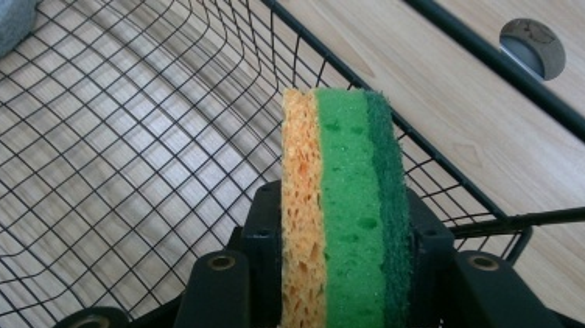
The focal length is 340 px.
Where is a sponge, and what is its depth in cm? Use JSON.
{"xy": [347, 268], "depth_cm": 6.8}
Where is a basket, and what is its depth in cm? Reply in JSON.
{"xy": [129, 111], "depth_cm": 17.6}
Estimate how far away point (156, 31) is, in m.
0.19
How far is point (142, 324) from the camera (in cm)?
6.4
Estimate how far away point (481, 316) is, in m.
0.06
